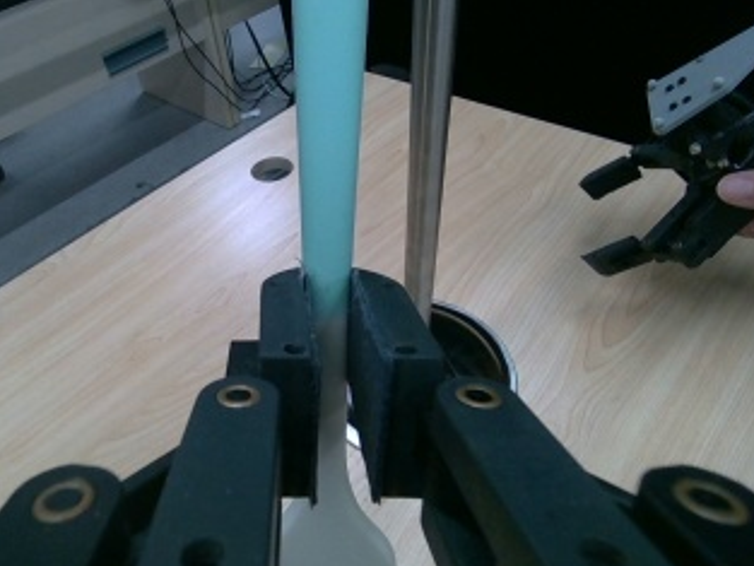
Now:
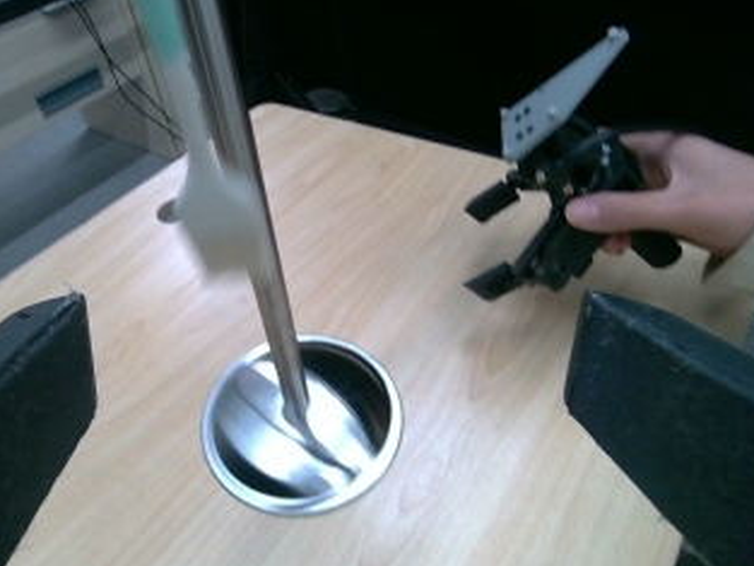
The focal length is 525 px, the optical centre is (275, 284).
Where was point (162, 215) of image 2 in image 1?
[257, 174]
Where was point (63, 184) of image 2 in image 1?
[119, 145]
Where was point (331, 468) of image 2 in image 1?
hidden
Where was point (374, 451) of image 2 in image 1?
hidden
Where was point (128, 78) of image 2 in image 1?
[193, 41]
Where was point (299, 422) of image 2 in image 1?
hidden
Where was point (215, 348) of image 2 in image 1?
hidden
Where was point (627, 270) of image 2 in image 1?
[752, 255]
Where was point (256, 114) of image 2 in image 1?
hidden
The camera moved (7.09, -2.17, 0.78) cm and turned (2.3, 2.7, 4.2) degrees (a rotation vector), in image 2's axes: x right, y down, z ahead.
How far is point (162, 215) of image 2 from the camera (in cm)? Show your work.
In image 1: (257, 174)
Lens distortion: small
Corrected for the turn = (257, 174) rotated by (-2.3, -2.7, -4.2) degrees = (225, 198)
Shift in x = 225 − 162 = 63 px
Pixels from centre = 225 − 275 = -50 px
Depth = (focal length × move right − pixels from centre × move ahead) ÷ shift = (525 × 7.09 − (-50) × 0.78) ÷ 63 = (3722.25 − (-39)) ÷ 63 = 3761.25 ÷ 63 = 59.7 cm
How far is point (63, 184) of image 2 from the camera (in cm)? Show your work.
In image 1: (119, 145)
Lens distortion: small
Corrected for the turn = (119, 145) rotated by (-2.3, -2.7, -4.2) degrees = (84, 178)
Shift in x = 84 − 63 = 21 px
Pixels from centre = 84 − 275 = -191 px
Depth = (focal length × move right − pixels from centre × move ahead) ÷ shift = (525 × 7.09 − (-191) × 0.78) ÷ 21 = (3722.25 − (-148.98)) ÷ 21 = 3871.23 ÷ 21 = 184.3 cm
